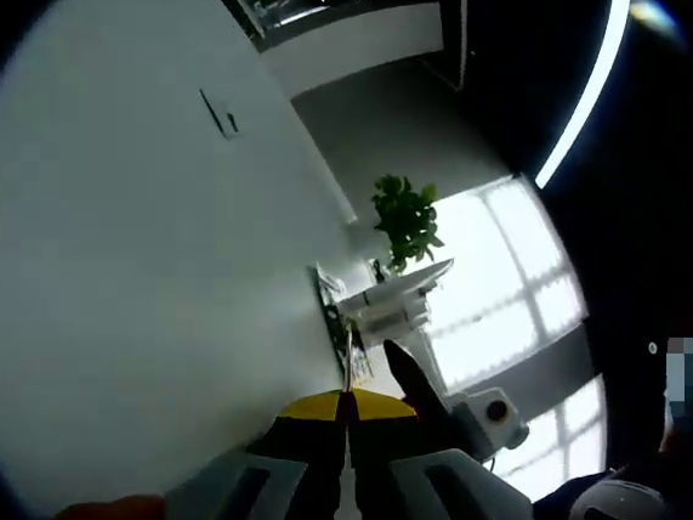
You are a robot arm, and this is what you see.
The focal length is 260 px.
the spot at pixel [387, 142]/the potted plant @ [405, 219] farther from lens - The spot at pixel [387, 142]
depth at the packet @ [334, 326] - 29 centimetres
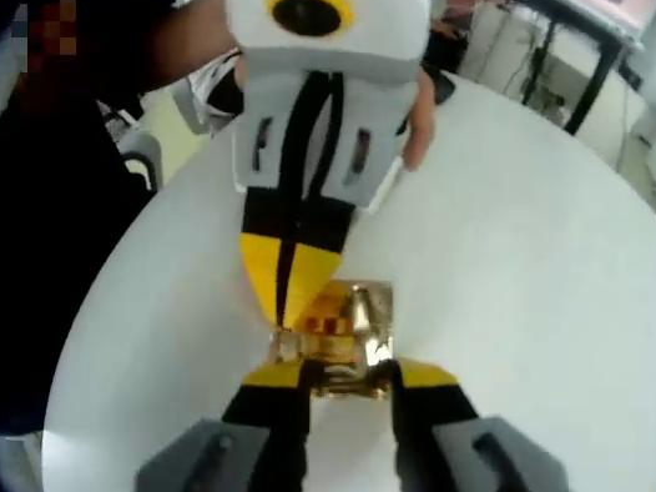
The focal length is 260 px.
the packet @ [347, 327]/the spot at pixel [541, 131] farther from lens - The spot at pixel [541, 131]
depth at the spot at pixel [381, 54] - 7 centimetres
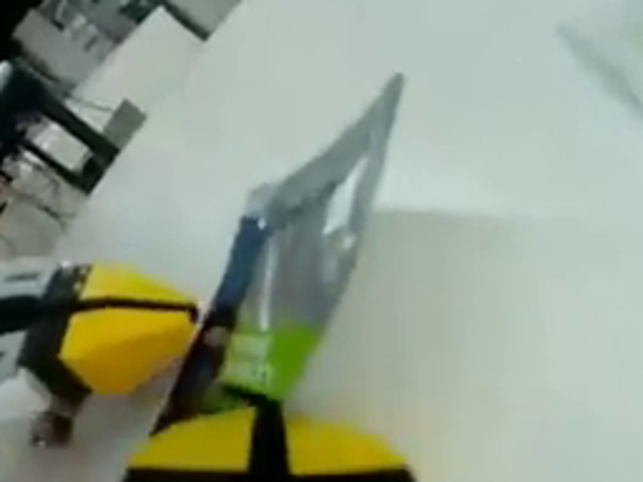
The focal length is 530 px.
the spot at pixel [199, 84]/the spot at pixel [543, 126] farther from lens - The spot at pixel [199, 84]
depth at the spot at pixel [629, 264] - 10 centimetres
